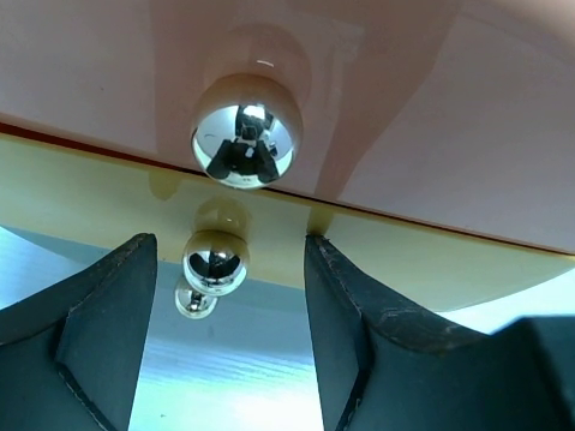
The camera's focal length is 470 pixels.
Input: Guess how far the surface at x=366, y=297 is from the lens. Answer in cm. Roughly is fine.
Output: Somewhere near 9 centimeters.
Input: depth from camera for the surface at x=19, y=185
Answer in cm. Roughly is fine.
Output: Maybe 14 centimeters.
Input: Estimate the real-world distance between the surface at x=503, y=322 and the surface at x=487, y=262. Answer in cm. Roughly is fine.
Output: Close to 21 centimeters.
Input: Tell me if the surface at x=247, y=371 is beyond 60 centimeters from the camera. Answer yes or no.
Output: no
Input: Depth reading at the surface at x=503, y=322? Answer in cm. Roughly is fine.
Output: Roughly 33 centimeters.
Input: Does the surface at x=564, y=405 appear closer to the camera than the surface at x=487, y=262 in this picture? Answer yes or no.
Output: yes
Input: For this image, determine the depth of the surface at x=459, y=209. Answer in cm. Roughly is fine.
Output: That's 13 centimeters.
